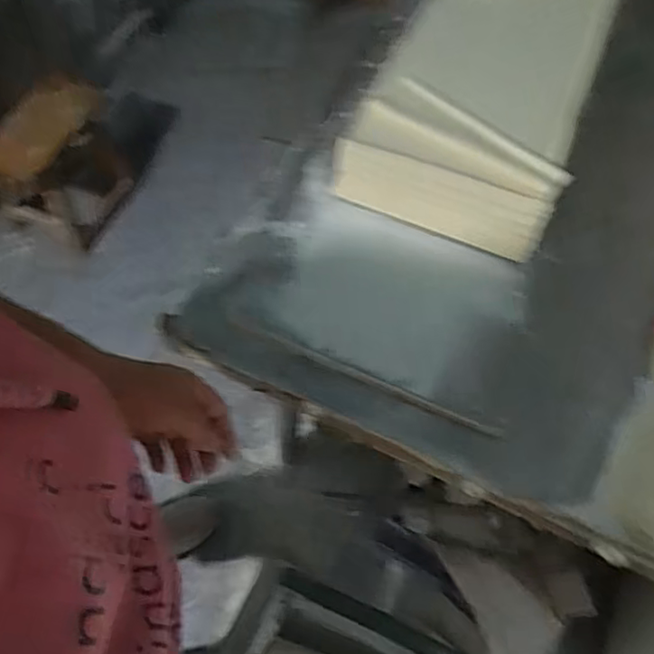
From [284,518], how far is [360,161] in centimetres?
84.0

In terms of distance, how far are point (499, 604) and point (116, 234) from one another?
4.234 feet

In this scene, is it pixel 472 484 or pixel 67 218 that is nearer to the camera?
pixel 472 484

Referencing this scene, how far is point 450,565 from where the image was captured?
114.3 centimetres

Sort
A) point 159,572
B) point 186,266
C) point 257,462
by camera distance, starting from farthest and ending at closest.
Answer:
point 186,266
point 257,462
point 159,572

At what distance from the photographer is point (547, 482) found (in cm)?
66.8

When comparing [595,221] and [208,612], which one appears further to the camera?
[208,612]

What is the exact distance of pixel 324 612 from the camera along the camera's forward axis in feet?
3.020

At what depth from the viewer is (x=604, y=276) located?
84.7 cm

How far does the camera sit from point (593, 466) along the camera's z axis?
2.145 ft

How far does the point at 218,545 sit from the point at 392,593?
382 millimetres

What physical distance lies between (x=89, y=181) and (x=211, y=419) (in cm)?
141.5

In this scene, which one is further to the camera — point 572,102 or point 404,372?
point 572,102

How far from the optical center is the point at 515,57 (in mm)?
1012

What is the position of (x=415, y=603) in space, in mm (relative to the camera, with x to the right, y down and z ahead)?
(182, 565, 1302)

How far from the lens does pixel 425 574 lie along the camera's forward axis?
4.273 feet

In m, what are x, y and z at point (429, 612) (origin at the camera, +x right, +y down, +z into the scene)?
(0.208, 0.580, 1.295)

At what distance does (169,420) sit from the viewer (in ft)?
1.672

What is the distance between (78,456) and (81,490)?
0.015m

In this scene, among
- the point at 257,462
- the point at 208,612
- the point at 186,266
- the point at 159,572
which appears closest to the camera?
the point at 159,572

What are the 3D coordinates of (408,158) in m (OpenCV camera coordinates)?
(0.099, -0.205, 0.776)

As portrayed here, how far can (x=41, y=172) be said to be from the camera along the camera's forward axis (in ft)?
5.058

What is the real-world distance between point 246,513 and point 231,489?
0.061 metres
